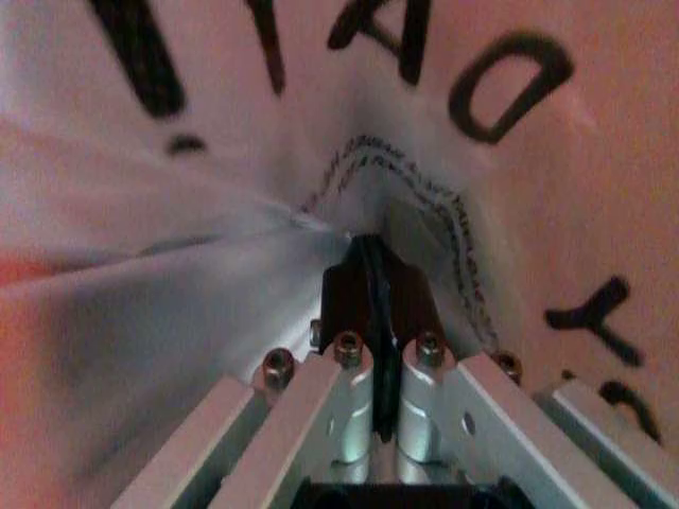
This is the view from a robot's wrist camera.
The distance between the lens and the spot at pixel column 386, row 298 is 0.110 m.
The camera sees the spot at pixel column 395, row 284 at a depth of 0.113 m.
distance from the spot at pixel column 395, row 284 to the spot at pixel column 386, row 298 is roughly 0.006 m
